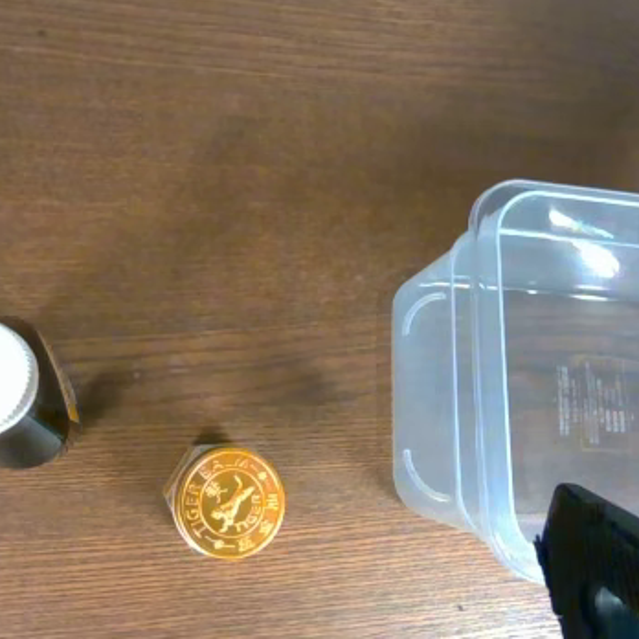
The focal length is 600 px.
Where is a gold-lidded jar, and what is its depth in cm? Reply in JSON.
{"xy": [232, 502], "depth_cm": 21.0}
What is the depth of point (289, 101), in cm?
31.2
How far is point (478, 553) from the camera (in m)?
0.28
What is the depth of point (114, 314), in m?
0.27
